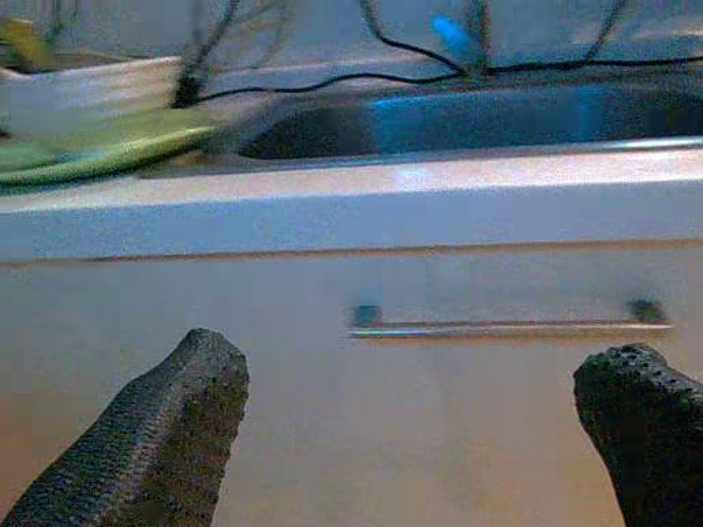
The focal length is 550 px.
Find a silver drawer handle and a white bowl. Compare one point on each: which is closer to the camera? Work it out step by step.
Silver drawer handle: at (647, 320), depth ~ 33.5 cm
White bowl: at (44, 108), depth ~ 39.7 cm
Compare the depths: 33.5 < 39.7
Closer: silver drawer handle
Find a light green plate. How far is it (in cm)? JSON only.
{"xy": [128, 142], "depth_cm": 45.3}
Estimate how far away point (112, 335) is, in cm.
40.9
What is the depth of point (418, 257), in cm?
33.4
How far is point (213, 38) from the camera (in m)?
0.79
